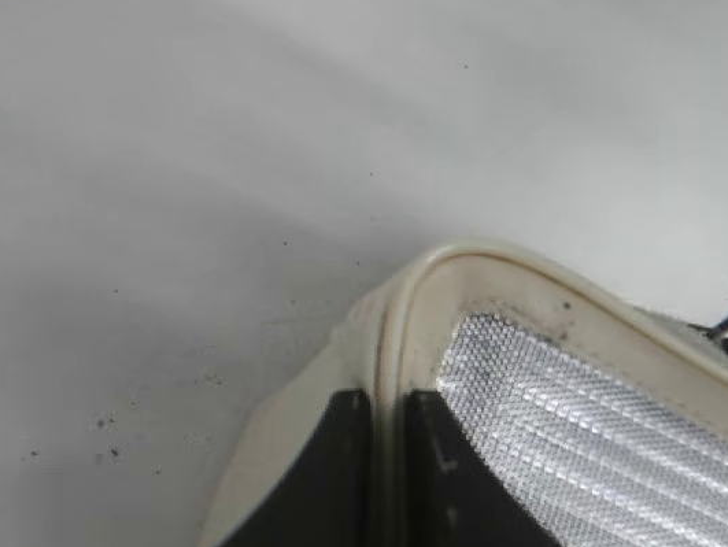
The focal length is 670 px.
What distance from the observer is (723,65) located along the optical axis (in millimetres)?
309

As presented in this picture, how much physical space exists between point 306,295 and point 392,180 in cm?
5.6

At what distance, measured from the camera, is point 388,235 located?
0.252 meters

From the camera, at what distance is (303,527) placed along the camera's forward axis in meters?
0.077

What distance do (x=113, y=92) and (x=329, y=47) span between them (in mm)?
81

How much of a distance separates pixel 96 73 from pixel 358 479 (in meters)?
0.195

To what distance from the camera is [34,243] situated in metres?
0.219

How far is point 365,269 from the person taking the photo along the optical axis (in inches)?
9.75

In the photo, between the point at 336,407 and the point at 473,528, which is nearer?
the point at 473,528

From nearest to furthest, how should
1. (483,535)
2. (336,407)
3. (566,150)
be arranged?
(483,535) < (336,407) < (566,150)

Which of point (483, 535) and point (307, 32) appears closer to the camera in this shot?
point (483, 535)

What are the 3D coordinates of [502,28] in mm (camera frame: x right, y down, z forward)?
(58, -103, 280)

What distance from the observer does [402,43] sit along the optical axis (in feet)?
0.875

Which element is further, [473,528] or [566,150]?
[566,150]

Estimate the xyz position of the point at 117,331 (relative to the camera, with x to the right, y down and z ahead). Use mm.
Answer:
(-80, 19, 222)

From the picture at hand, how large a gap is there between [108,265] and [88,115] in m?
0.052

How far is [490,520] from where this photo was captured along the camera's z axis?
79 millimetres

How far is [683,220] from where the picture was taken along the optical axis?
289 millimetres

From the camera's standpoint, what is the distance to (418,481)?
0.091m

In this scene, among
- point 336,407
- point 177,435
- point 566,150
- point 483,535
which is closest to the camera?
point 483,535

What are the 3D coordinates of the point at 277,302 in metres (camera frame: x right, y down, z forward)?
(-0.030, 0.010, 0.237)

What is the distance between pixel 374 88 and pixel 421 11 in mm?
41

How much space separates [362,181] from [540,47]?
0.102m
